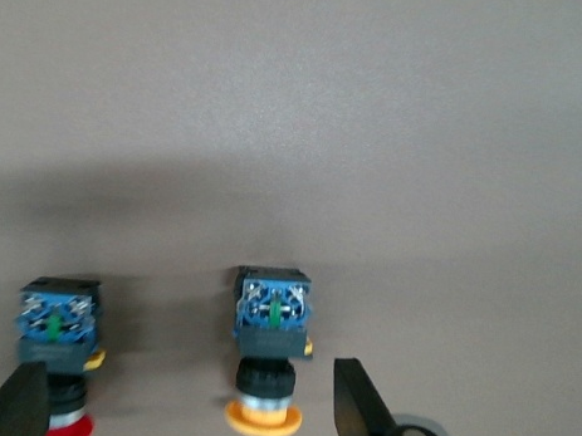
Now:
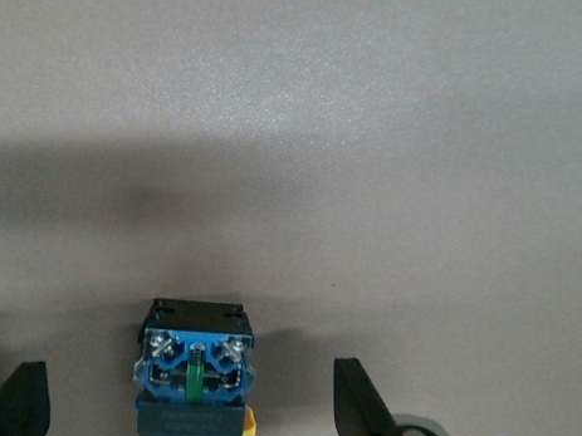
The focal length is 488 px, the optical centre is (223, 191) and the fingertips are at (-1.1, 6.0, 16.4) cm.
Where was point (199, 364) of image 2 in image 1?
[277, 302]
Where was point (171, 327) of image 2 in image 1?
[259, 278]
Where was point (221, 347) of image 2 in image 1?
[291, 291]
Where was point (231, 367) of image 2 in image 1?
[297, 304]
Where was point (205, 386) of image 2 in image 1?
[281, 316]
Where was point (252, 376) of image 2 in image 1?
[310, 310]
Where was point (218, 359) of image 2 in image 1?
[289, 299]
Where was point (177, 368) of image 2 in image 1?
[264, 305]
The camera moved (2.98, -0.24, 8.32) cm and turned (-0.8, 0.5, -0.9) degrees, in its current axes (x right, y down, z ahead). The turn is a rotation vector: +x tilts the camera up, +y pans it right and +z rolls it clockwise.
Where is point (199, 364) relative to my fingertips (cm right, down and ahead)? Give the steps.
Same point in image 1: (277, 302)
Lens distortion: small
With the camera's turn undone = (277, 302) rotated by (0.8, -0.5, 0.9) degrees = (271, 296)
Disparity in x = 271 - 199 = 72 px
Pixels from centre = 271 - 223 = 48 px
Depth = (focal length × move right - pixels from centre × move ahead) / disparity = (488 × 2.98 - 48 × 8.32) / 72 = (1454.24 - 399.36) / 72 = 1054.88 / 72 = 14.7 cm
Right of the camera = (x - centre x) × depth / focal length = (199 - 223) × 14.7 / 488 = -0.7 cm
Down from the camera = (y - centre y) × depth / focal length = (364 - 191) × 14.7 / 488 = 5.2 cm
From the fingertips = (right, down, depth) - fingertips = (-0.7, 5.2, 14.7) - (-1.1, 6.0, 16.4) = (0.4, -0.8, -1.7) cm
Between the fingers? yes
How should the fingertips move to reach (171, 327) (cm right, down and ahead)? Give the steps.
Same point in image 1: (259, 278)
Lens distortion: small
With the camera's turn undone = (259, 278) rotated by (0.8, -0.5, 0.9) degrees = (253, 271)
Disparity in x = 253 - 171 = 82 px
Pixels from centre = 253 - 223 = 30 px
Depth = (focal length × move right - pixels from centre × move ahead) / disparity = (488 × 2.98 - 30 × 8.32) / 82 = (1454.24 - 249.6) / 82 = 1204.64 / 82 = 14.7 cm
Right of the camera = (x - centre x) × depth / focal length = (171 - 223) × 14.7 / 488 = -1.6 cm
Down from the camera = (y - centre y) × depth / focal length = (327 - 191) × 14.7 / 488 = 4.1 cm
From the fingertips = (right, down, depth) - fingertips = (-1.6, 4.1, 14.7) - (-1.1, 6.0, 16.4) = (-0.5, -1.9, -1.7) cm
Between the fingers? no
